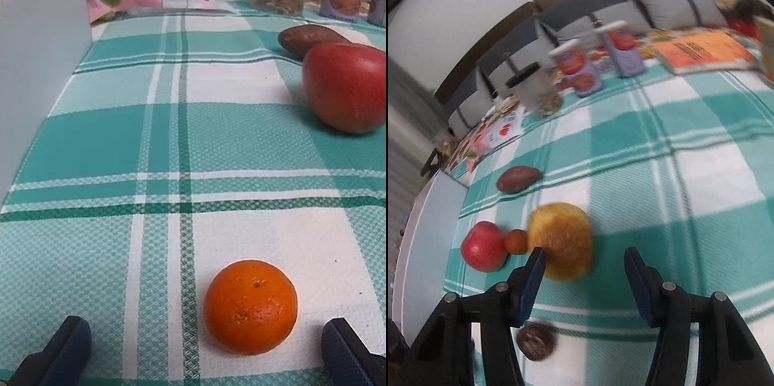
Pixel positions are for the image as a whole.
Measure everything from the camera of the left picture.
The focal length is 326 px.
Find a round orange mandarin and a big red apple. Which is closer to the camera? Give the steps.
Round orange mandarin: at (250, 307), depth ≈ 10.0 cm
Big red apple: at (352, 86), depth ≈ 16.2 cm
Comparison: 10.0 < 16.2
Closer: round orange mandarin
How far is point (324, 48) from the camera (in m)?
0.163
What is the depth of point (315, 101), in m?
0.181
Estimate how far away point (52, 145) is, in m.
0.186
